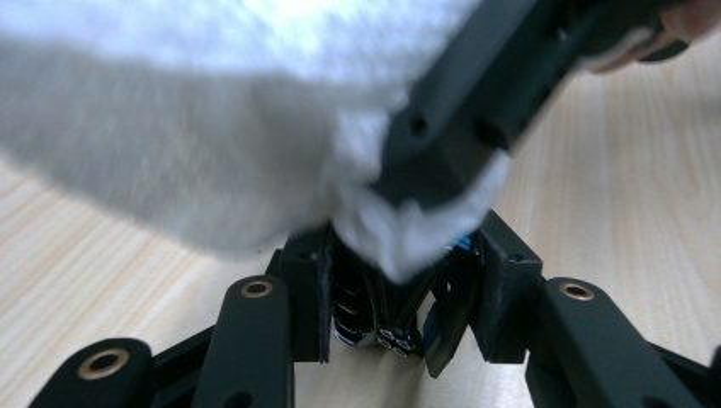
I need the depth offset of the spot at pixel column 538, row 252 relative to the spot at pixel column 174, row 362, please. [centimeters] Use a full sentence.

The extra depth of the spot at pixel column 538, row 252 over the spot at pixel column 174, row 362 is 9.3cm.

Say the depth of the spot at pixel column 133, row 323. [centimeters] Use a full sentence.

Seen from the camera, the spot at pixel column 133, row 323 lies at a depth of 13.5cm.

Work out how far the spot at pixel column 133, row 323 is from the wipe at column 408, row 237. [centimeters] Use a full sentence.

The spot at pixel column 133, row 323 and the wipe at column 408, row 237 are 12.2cm apart.

Which of the spot at pixel column 633, row 264 or the wipe at column 408, row 237 is the shorter distance from the camera? Use a full sentence.

Measured from the camera, the closer of the spot at pixel column 633, row 264 and the wipe at column 408, row 237 is the wipe at column 408, row 237.

